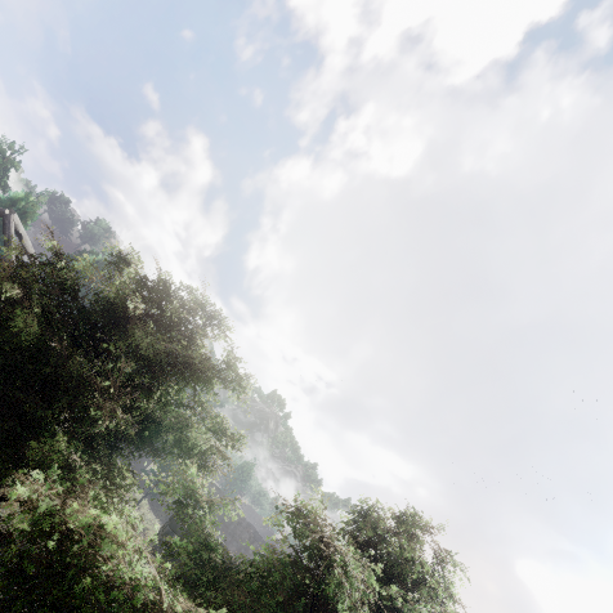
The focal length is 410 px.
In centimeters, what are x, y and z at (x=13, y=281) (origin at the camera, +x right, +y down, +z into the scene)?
(-621, -52, 839)

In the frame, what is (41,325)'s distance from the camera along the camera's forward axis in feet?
26.8

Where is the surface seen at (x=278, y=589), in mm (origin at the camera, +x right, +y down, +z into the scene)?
(-299, 2843, 4079)

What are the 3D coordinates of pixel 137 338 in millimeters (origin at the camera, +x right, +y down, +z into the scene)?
(-4074, 763, 9597)

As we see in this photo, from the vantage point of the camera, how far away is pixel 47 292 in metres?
9.55

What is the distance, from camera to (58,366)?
304 inches

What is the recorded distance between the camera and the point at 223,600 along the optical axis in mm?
3837

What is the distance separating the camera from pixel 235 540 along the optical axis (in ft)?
142

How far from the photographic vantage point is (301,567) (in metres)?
4.30

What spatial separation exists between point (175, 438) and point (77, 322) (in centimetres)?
395

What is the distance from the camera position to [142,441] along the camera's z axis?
991cm

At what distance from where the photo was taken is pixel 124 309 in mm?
9149

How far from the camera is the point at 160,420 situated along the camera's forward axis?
954 cm
